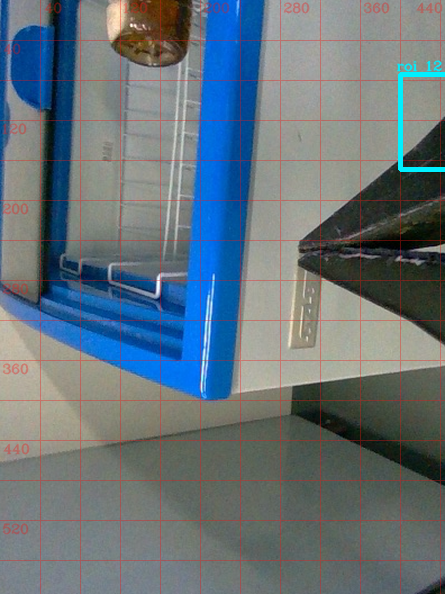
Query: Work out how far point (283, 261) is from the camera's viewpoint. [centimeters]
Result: 30 centimeters
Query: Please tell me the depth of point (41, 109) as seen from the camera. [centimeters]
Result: 47 centimeters
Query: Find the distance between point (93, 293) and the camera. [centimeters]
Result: 47 centimeters
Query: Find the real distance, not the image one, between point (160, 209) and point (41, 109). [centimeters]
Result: 36 centimeters
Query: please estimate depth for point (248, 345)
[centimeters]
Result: 29 centimeters
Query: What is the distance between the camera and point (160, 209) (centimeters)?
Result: 81 centimeters
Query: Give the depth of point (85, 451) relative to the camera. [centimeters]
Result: 85 centimeters
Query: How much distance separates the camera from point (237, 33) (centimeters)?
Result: 26 centimeters
